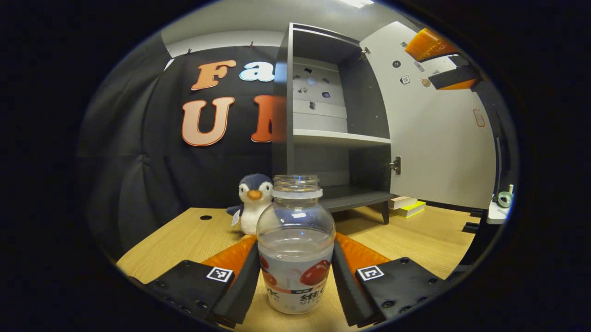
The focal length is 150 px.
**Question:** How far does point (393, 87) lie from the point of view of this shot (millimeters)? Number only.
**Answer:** 341

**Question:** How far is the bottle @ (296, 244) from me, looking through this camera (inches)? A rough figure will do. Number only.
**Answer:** 3

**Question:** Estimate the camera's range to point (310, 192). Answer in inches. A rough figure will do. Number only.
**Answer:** 4

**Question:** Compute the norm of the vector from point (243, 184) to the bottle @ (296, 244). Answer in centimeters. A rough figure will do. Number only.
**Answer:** 32

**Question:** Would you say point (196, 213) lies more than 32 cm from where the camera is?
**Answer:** yep

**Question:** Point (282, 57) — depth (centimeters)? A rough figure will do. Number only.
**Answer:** 39

